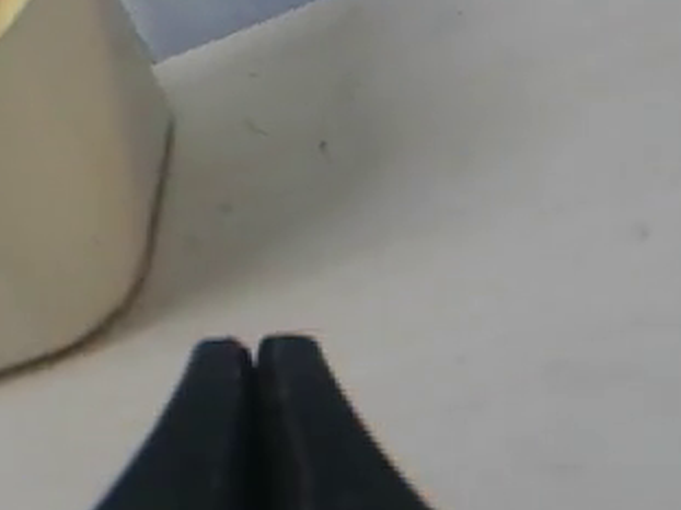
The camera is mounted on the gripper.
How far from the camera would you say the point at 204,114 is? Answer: 623 millimeters
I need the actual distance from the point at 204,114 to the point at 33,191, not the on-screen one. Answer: 197 millimeters
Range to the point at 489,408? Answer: 376 millimeters
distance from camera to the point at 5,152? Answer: 424 millimeters
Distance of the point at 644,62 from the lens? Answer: 492 millimeters
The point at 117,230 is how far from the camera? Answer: 491 millimeters
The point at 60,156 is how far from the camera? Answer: 451 millimeters
